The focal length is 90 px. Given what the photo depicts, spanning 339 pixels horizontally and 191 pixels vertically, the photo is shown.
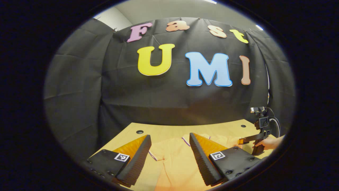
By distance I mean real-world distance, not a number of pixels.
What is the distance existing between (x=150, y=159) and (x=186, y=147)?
0.684 feet

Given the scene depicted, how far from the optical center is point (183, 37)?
60.5 cm

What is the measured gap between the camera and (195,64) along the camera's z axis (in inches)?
24.58

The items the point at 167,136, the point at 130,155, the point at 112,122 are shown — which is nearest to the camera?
the point at 130,155

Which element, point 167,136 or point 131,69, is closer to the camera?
point 167,136

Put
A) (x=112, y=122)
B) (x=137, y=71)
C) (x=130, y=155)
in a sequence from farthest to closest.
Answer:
(x=112, y=122) → (x=137, y=71) → (x=130, y=155)

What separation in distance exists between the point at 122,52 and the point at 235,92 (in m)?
1.231

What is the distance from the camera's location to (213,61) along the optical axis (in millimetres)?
593

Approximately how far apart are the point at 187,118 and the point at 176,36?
874mm

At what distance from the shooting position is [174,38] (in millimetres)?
619

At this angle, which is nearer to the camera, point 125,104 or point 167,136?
point 167,136

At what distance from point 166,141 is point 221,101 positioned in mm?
556

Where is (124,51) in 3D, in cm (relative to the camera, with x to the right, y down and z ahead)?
(-50.4, -57.4, 70.7)

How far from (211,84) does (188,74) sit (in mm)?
210

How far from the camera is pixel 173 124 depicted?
2.338ft

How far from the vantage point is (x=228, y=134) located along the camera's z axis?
45.3 centimetres

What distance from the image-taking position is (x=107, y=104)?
2.604 ft

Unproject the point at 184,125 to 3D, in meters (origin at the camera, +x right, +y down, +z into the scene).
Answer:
(0.128, 0.273, 0.696)

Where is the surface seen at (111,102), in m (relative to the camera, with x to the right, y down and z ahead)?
(-0.629, 0.056, 0.777)

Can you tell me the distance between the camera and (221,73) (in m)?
0.593

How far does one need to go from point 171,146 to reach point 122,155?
0.432 meters

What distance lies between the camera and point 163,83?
68.2 cm

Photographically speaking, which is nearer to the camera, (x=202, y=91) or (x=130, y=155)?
(x=130, y=155)
